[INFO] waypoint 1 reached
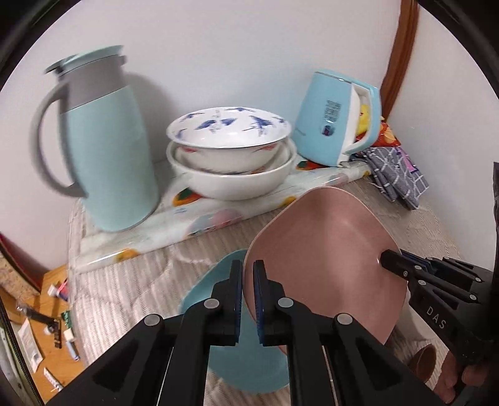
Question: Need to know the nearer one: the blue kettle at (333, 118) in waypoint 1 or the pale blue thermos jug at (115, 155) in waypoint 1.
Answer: pale blue thermos jug

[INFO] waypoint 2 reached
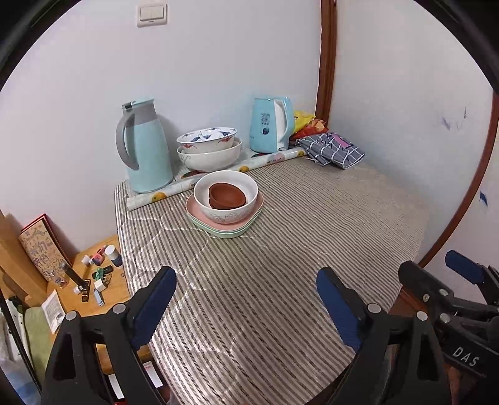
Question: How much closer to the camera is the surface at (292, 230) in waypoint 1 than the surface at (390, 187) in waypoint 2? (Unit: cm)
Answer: 39.3

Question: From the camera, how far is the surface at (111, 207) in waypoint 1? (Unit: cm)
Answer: 20.3

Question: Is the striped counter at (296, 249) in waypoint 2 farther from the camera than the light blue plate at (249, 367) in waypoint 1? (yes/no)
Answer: yes

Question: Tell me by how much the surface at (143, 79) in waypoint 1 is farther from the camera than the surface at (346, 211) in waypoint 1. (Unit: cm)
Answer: 4.1

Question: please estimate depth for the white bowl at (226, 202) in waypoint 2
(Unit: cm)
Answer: 36.6

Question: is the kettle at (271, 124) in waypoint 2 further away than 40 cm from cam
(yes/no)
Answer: yes

